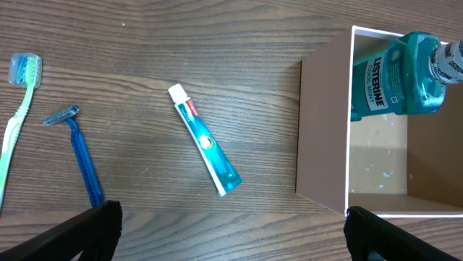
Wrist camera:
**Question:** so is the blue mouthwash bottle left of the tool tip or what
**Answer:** Nope

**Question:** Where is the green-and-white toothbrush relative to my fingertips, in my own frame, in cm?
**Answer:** left: 21.9 / up: 1.9 / forward: 17.6

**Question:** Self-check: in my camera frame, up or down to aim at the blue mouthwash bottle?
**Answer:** up

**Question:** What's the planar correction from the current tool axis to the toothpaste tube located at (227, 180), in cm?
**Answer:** left: 0.5 / down: 10.9

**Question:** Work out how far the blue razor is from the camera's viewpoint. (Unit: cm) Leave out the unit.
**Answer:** 24.8

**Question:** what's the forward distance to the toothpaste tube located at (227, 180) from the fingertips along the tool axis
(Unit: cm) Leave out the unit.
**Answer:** 16.3

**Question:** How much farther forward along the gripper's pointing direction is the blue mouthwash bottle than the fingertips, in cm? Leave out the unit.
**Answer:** 14.4

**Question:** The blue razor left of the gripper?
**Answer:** Yep

